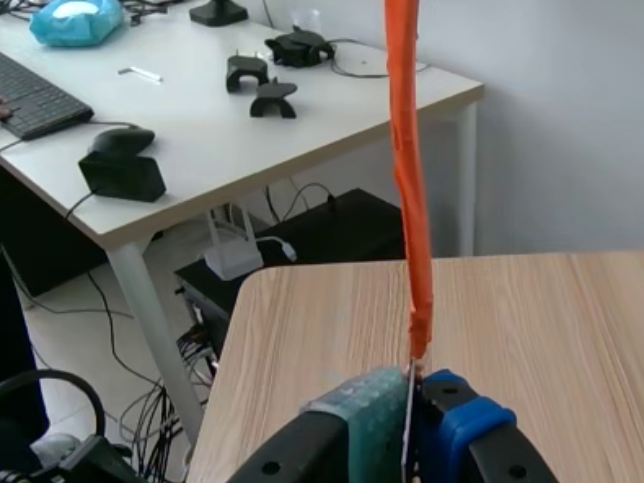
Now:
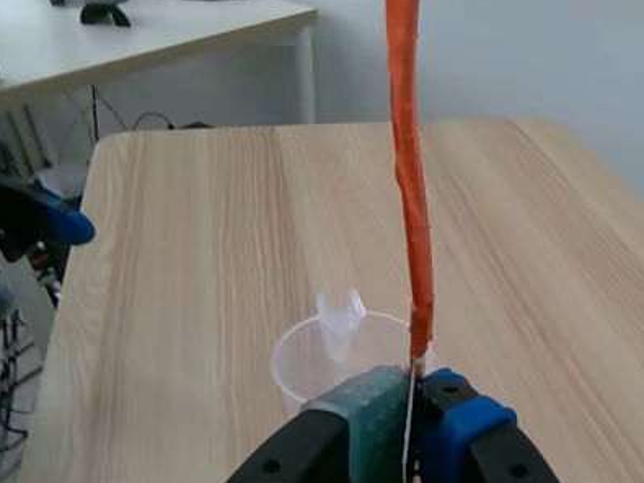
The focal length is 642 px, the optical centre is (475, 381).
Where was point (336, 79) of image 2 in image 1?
[499, 155]
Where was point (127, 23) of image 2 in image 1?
[293, 115]
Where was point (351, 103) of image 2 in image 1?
[513, 180]
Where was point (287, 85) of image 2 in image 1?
[448, 159]
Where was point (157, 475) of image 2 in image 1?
out of view
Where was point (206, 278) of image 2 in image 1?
out of view
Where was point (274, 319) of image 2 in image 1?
out of view
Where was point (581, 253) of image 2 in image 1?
out of view
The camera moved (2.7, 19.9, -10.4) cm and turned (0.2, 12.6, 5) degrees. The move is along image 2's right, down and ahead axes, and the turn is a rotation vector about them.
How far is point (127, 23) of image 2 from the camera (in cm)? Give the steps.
In image 1: (293, 115)
Lens distortion: too large to triangulate
Estimated depth ≈ 104.1 cm
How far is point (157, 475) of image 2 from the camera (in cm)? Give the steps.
In image 1: out of view, so can't triangulate
Estimated depth ≈ 40.5 cm
